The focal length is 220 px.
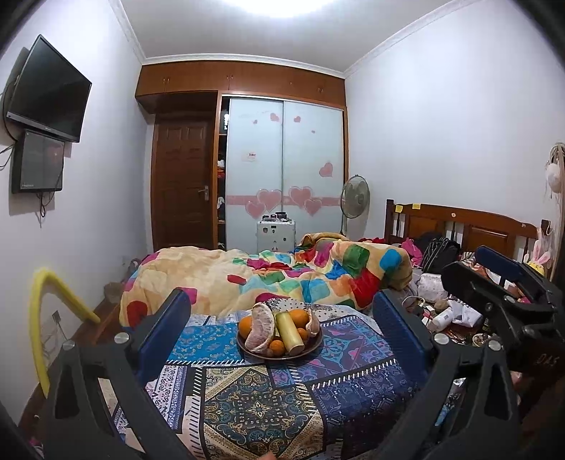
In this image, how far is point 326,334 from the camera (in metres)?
0.485

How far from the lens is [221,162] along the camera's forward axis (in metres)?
2.262

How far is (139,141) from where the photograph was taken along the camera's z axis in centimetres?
214.6

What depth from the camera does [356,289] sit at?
2.773 feet

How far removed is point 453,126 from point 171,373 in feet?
6.092

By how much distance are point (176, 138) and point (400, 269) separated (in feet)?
9.406

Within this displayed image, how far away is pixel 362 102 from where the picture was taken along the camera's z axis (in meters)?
2.059

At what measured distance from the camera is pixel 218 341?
1.478 feet

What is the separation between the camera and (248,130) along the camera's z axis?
2196 mm

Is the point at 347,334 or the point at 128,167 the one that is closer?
the point at 347,334

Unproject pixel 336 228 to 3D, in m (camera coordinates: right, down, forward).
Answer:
(0.643, -0.015, 2.565)

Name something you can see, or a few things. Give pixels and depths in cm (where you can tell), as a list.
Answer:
- yellow-green cylinder (289, 330): 41.9 cm
- sliding wardrobe (285, 168): 234.7 cm
- television (51, 91)
- standing fan (354, 199): 202.5 cm
- rumpled blanket (245, 277)
- dark round plate (245, 347): 41.4 cm

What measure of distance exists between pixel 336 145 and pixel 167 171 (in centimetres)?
215.0

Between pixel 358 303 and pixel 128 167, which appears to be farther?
pixel 128 167

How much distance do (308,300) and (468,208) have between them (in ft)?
3.935

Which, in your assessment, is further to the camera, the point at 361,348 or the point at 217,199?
the point at 217,199

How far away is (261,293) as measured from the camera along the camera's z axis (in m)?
0.741

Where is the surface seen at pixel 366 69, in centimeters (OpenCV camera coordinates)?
(93.4, -177.5, 184.8)
